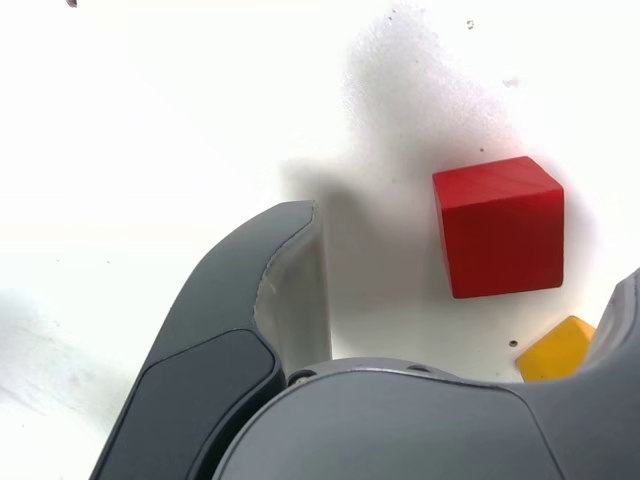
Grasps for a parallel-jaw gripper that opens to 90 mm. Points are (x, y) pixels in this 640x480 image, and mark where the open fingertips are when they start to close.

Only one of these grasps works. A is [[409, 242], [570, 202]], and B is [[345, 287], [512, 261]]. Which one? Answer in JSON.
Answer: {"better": "A", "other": "finger_hits_object"}

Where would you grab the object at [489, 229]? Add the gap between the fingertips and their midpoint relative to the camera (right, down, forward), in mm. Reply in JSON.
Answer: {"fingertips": [[411, 226], [566, 202]], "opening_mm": 63, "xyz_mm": [72, -11, 167]}

